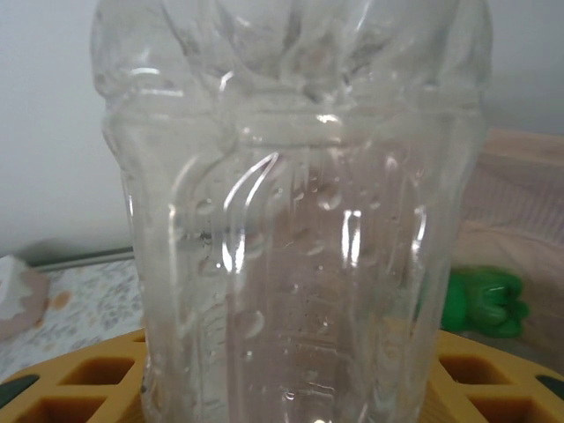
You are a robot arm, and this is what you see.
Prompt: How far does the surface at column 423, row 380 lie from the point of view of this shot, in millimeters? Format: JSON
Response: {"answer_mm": 66}

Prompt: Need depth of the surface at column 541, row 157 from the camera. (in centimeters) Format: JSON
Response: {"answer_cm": 22.9}

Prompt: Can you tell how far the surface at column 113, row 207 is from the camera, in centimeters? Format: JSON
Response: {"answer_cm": 64.6}

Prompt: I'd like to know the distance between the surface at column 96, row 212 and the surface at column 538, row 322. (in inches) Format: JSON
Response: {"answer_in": 27.7}

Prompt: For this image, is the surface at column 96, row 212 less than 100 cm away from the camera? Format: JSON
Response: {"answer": true}

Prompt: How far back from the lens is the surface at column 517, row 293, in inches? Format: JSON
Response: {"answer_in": 12.9}

